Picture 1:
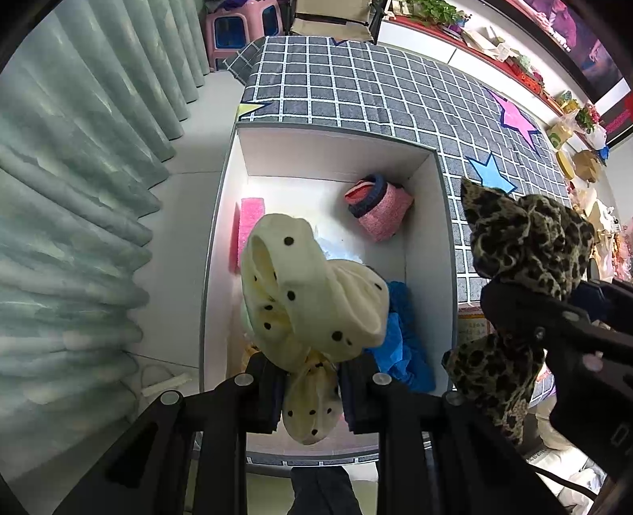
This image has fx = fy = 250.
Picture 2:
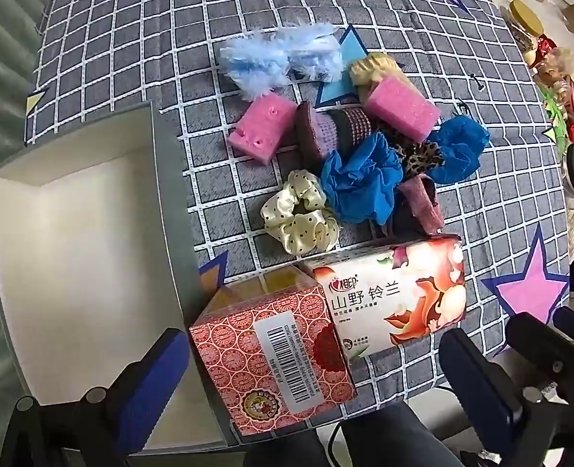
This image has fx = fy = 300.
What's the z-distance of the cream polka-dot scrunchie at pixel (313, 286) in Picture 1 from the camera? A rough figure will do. 7 centimeters.
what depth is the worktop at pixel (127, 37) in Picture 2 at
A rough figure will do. Around 28 centimeters.
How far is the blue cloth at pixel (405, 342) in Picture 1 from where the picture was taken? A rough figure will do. I'd say 21 centimeters.
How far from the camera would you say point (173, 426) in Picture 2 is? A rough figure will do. Maybe 23 centimeters.
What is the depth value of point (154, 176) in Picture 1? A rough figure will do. Somewhere near 77 centimeters.
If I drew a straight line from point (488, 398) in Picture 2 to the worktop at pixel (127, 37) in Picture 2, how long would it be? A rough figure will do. Best guess: 45 centimeters.
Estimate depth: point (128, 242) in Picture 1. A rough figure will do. It's 64 centimeters away.
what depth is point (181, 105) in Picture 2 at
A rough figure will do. It's 29 centimeters away.
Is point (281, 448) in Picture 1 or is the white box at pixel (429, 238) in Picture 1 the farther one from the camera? The white box at pixel (429, 238) in Picture 1 sits farther back.
